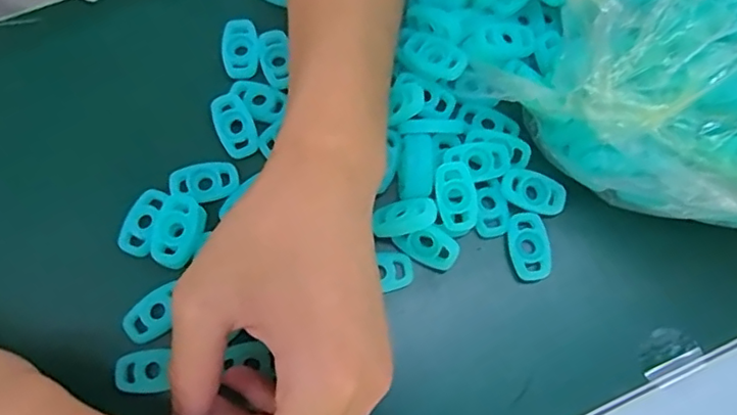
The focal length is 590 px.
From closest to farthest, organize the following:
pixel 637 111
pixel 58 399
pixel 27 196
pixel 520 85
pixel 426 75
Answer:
pixel 58 399, pixel 637 111, pixel 520 85, pixel 426 75, pixel 27 196

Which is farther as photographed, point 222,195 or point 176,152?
point 176,152

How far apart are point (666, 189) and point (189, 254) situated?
0.21m

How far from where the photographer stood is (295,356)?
0.20 meters

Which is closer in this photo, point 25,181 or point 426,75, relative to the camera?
point 426,75

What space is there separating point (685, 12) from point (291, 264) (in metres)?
0.17

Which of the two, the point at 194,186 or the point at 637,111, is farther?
the point at 194,186

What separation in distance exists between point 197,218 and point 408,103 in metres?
0.11

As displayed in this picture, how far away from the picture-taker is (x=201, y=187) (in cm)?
28.6

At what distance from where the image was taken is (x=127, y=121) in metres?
0.36

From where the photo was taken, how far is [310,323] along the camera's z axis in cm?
20.0

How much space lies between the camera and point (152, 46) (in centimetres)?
35.8

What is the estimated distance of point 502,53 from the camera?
29.2 centimetres

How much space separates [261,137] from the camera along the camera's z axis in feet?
0.96

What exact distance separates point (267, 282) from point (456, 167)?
11.4 cm

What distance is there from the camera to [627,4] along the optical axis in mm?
211

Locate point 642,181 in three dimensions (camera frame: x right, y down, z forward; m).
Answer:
(0.121, -0.011, 0.260)

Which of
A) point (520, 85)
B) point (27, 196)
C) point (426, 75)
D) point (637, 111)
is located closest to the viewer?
point (637, 111)

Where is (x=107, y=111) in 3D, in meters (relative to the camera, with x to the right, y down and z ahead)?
(-0.157, -0.058, 0.355)

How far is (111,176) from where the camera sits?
354 mm

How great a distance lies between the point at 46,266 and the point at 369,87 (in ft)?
0.71

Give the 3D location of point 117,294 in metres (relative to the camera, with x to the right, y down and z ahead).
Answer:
(-0.144, 0.050, 0.338)

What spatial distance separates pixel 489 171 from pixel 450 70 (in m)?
0.05
